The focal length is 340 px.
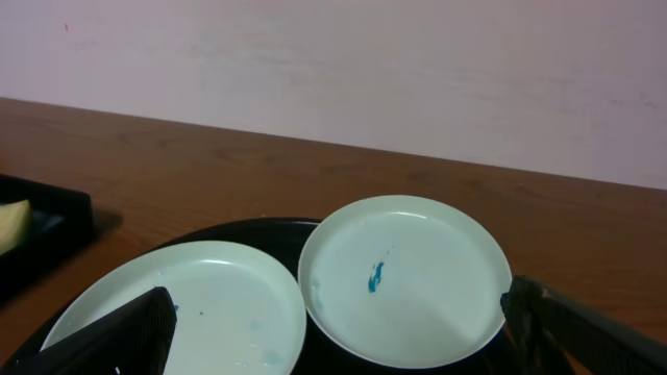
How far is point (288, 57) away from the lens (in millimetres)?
562

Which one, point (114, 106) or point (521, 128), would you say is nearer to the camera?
point (521, 128)

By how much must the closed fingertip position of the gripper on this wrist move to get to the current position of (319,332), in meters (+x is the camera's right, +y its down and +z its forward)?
(-0.009, 0.084, 0.178)

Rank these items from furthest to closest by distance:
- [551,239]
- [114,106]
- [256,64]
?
1. [114,106]
2. [256,64]
3. [551,239]

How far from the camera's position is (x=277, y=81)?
0.59 metres

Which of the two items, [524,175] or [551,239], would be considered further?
[524,175]

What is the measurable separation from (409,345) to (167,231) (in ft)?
0.94

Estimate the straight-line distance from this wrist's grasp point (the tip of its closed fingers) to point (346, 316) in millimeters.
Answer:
208

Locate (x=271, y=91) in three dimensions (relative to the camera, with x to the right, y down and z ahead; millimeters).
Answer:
(-104, -168, 598)

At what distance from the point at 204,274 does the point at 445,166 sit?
41.8cm

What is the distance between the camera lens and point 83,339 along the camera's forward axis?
6.6 centimetres

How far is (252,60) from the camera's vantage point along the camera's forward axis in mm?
579

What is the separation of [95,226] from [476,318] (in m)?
0.41

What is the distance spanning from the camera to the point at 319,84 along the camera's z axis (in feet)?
1.88

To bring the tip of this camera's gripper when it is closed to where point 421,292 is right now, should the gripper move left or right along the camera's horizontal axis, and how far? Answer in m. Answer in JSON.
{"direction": "right", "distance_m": 0.082}

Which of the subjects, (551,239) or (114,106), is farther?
(114,106)

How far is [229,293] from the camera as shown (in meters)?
0.30

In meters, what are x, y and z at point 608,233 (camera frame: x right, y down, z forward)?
(0.355, 0.061, 0.428)

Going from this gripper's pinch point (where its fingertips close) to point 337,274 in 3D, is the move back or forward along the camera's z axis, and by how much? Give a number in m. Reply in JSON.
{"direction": "forward", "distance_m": 0.223}

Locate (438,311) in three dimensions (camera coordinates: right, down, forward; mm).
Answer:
(91, 107, 286)

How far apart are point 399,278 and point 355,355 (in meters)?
0.09

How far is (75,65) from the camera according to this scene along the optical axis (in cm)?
66.3

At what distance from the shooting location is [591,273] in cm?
36.2

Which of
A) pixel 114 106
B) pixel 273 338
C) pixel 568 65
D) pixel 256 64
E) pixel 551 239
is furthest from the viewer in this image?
pixel 114 106

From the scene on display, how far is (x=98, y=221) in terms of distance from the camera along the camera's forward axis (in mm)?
395

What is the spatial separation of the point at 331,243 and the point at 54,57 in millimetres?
712

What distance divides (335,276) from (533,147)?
434 millimetres
